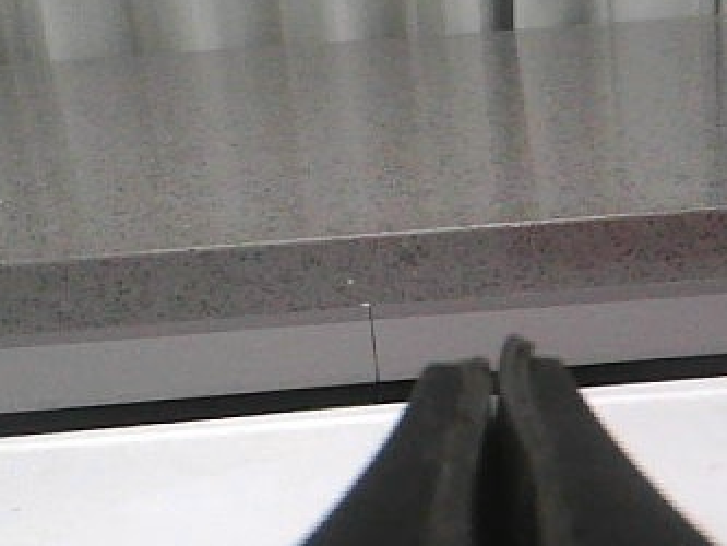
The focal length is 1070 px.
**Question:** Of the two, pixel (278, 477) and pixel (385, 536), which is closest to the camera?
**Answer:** pixel (385, 536)

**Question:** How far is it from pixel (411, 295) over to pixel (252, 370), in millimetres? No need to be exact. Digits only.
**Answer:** 98

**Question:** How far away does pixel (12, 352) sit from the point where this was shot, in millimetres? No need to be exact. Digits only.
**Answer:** 594

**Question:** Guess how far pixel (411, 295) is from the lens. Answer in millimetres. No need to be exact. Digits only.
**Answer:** 562

